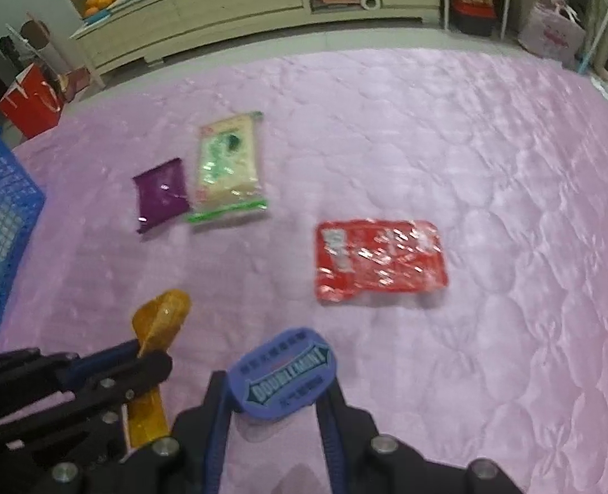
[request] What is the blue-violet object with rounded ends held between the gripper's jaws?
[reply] It is a Doublemint container.
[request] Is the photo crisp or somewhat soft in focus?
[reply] The photo is somewhat soft, with fine details looking blurry.
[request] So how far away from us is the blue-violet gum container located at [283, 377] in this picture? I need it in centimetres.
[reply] 10.4
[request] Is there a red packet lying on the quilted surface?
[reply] Yes, there is.
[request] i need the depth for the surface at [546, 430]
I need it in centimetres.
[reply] 16.0
